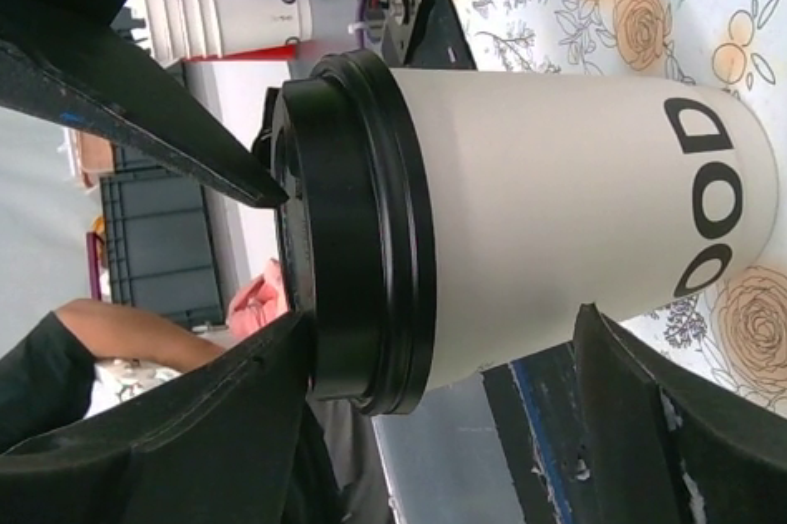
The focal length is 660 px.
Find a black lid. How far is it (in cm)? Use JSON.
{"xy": [346, 158], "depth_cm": 12.9}
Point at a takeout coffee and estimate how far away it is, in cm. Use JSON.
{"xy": [469, 204], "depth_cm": 13.3}
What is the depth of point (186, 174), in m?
0.158
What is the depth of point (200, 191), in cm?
229.5
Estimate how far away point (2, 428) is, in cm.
102.7
